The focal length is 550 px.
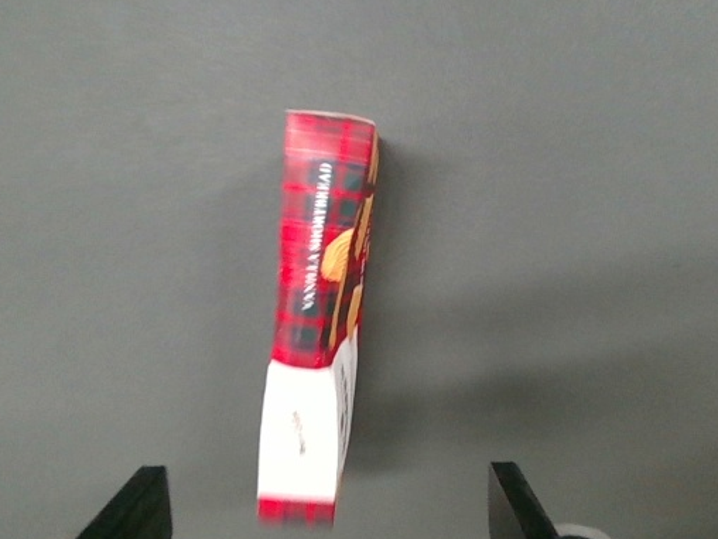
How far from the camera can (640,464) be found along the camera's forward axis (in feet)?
1.246

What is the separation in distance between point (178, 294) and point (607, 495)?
1.094 feet

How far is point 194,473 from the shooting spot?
0.389 metres

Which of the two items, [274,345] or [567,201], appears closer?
[274,345]

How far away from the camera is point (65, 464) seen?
39.0 cm

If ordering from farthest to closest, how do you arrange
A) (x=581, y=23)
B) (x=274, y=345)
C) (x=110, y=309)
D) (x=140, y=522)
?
1. (x=110, y=309)
2. (x=581, y=23)
3. (x=274, y=345)
4. (x=140, y=522)

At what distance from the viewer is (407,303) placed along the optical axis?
0.368 m

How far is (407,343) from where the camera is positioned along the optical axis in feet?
1.219

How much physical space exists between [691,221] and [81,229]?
402 millimetres

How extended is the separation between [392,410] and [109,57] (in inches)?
11.59

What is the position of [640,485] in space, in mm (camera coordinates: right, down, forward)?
(202, 155, 382)

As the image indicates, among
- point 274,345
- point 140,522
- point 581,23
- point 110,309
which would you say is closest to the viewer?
point 140,522

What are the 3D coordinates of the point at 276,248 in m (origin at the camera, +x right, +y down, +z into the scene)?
(-0.055, -0.014, 0.364)

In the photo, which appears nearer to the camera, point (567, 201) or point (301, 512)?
point (301, 512)

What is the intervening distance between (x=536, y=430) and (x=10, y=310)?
14.68 inches

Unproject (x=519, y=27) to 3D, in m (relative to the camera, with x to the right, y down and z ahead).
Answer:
(0.099, -0.149, 0.341)

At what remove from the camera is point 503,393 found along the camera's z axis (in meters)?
0.375

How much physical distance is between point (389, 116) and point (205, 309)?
0.176m

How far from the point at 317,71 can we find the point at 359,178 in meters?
0.125

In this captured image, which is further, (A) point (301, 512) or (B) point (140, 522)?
(A) point (301, 512)

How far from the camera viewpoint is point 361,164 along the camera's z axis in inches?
10.02

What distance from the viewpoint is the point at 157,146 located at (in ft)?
1.170

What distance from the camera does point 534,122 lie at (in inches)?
13.75
